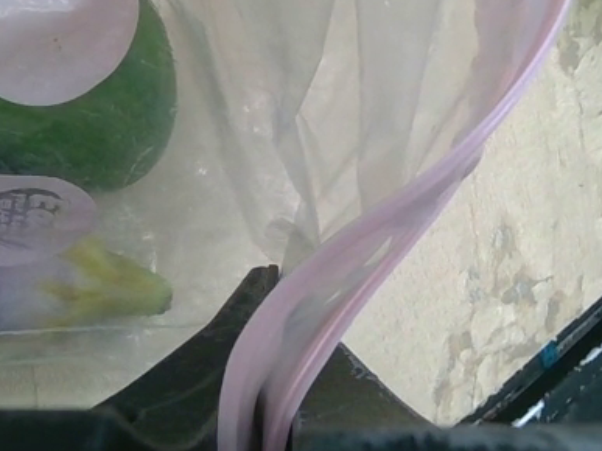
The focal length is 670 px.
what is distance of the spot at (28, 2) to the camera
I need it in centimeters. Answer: The spot at (28, 2) sits about 12.8 centimeters away.
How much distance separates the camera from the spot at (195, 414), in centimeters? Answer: The camera is 7.5 centimeters from the spot at (195, 414).
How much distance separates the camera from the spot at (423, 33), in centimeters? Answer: It's about 23.8 centimeters away.
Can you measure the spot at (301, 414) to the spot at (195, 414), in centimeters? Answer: About 1.2 centimeters.
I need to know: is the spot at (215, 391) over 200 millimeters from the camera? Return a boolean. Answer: False
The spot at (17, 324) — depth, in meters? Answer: Estimated at 0.175 meters.
